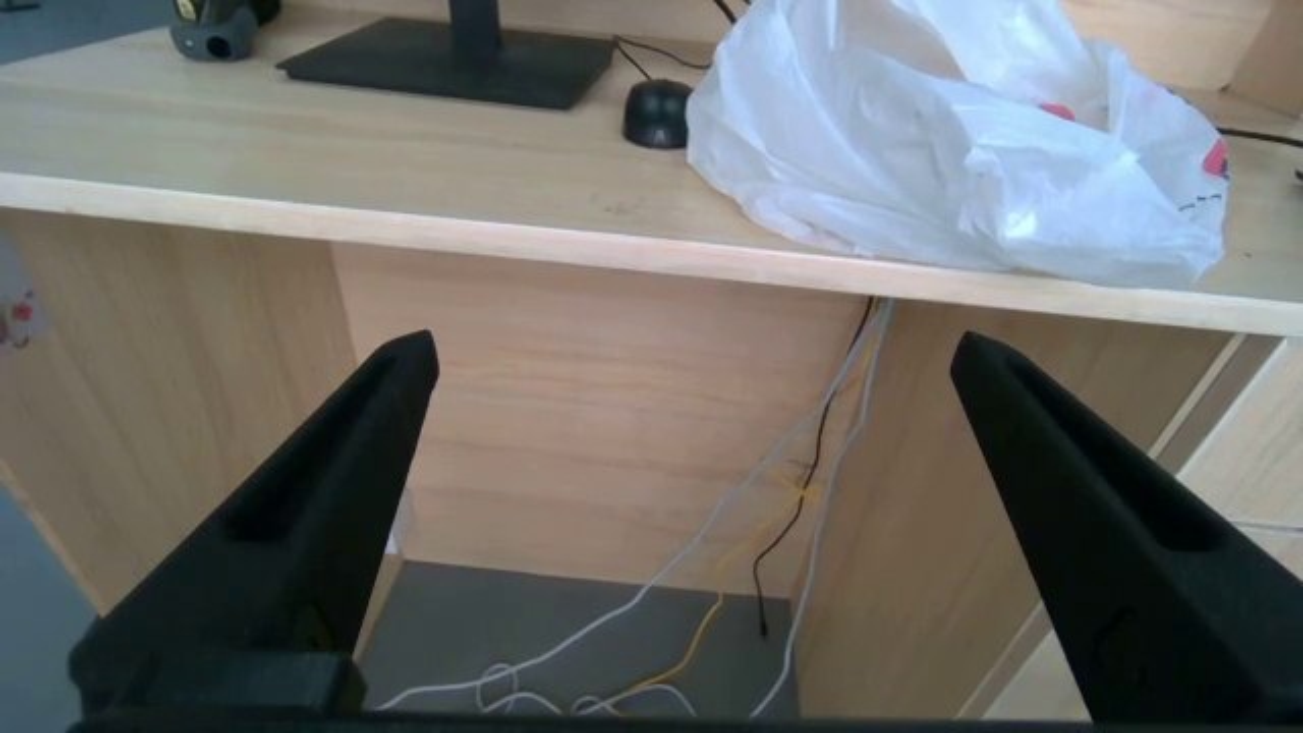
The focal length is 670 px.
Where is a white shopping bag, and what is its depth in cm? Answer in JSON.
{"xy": [921, 131], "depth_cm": 28.0}
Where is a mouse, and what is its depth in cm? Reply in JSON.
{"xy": [658, 94], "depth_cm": 43.6}
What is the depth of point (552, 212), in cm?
34.1
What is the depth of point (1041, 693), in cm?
52.5
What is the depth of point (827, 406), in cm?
88.0
